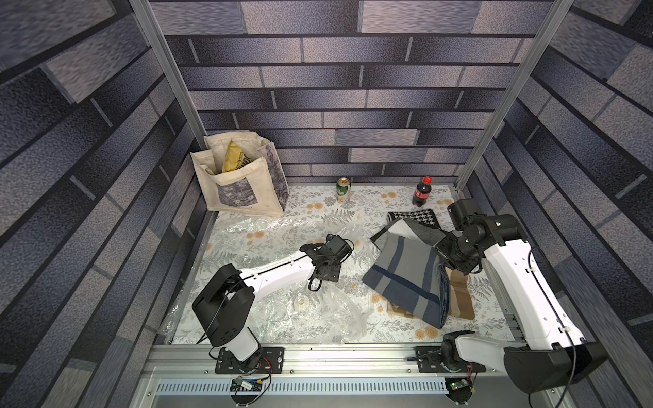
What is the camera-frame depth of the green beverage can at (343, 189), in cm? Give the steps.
True size ≈ 11.5 cm
Opposite edges: (342, 202), (344, 176)
Apparent size = √((344 − 342)² + (202 − 176)²) = 26 px
Focal length ≈ 250 px
Distance = focal length × true size / apparent size = 250 × 11.5 / 26 = 110.6 cm
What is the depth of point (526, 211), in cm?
84.4
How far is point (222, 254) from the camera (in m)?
0.989
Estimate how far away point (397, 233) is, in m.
0.995
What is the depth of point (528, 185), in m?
0.837
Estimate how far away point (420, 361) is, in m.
0.748
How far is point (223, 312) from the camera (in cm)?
44.4
